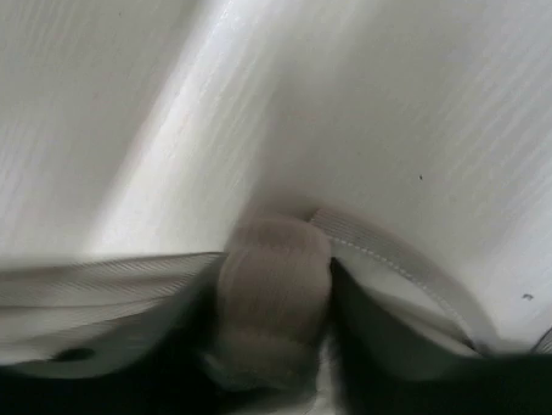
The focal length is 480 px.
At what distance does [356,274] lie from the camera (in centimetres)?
15.1

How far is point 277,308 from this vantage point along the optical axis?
11.9cm

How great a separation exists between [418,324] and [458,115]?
0.254 feet

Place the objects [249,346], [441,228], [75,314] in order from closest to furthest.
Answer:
1. [249,346]
2. [441,228]
3. [75,314]

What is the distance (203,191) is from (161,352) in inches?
2.54

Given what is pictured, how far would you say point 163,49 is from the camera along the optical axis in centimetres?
11.4

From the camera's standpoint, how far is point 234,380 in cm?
11.8

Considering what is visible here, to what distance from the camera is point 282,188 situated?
0.442 ft

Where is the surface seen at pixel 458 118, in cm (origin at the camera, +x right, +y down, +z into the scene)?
(4.7, -2.3, 12.0)

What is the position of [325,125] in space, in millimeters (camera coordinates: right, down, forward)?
(13, -21, 123)

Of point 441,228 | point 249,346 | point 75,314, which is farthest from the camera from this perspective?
point 75,314

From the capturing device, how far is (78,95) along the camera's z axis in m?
0.122

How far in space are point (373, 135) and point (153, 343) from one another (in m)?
0.075

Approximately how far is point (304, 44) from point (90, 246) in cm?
9.0

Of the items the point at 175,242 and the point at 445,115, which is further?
the point at 175,242

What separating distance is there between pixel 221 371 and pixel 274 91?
2.78 inches

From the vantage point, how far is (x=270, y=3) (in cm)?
10.7

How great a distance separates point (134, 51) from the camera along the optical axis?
0.115 m

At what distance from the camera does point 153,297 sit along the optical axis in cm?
15.7

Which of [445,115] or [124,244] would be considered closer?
[445,115]

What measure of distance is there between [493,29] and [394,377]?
0.086m

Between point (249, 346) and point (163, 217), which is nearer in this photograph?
point (249, 346)

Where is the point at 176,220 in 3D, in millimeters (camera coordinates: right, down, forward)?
(-29, 4, 143)
